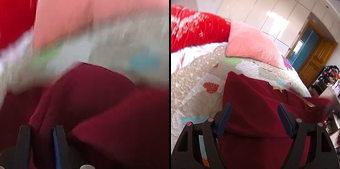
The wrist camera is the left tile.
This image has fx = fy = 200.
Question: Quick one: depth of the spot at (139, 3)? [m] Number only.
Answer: 0.429

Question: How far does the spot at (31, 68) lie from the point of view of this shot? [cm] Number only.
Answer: 48.4

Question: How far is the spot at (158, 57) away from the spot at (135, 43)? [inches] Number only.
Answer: 2.8

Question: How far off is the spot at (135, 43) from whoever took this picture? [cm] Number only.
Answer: 40.1

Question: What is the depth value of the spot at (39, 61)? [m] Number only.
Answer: 0.497

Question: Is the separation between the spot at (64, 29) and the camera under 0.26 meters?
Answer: No.

